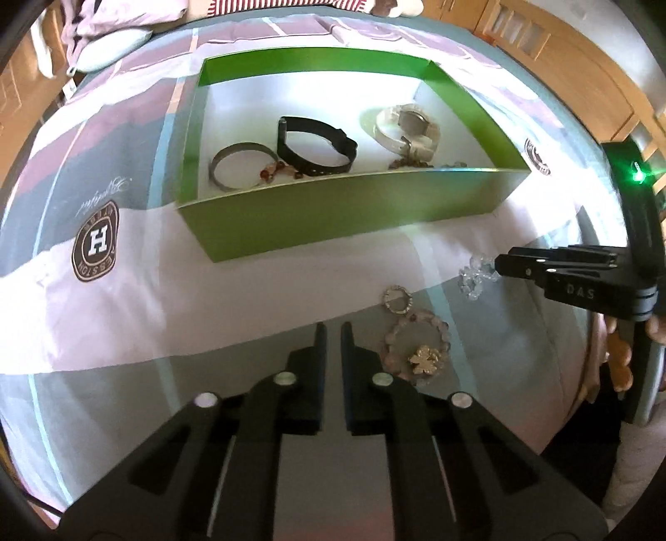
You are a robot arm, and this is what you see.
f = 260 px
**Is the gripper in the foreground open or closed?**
Slightly open.

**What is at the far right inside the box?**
It is a white wristwatch.

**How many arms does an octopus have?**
An octopus has eight arms.

**What's the spatial distance between the green box near (333,217) and the gold clover charm near (421,352)? (in centimeters) Roughly is fine.**
11 centimeters

**I'd like to know which is nearer the camera: the black watch near (316,146) or the gold clover charm near (421,352).**
The gold clover charm

**Length of the straight line joining the point at (316,137) and the point at (454,291)? (in centimeters) Roughly is fine.**
20 centimeters

**How far into the scene is the green box near (333,217), counting from the camera? (in centimeters) Roughly is fine.**
16 centimeters

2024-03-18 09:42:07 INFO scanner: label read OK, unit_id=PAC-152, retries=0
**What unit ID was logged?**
PAC-152

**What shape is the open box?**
The box is rectangular.

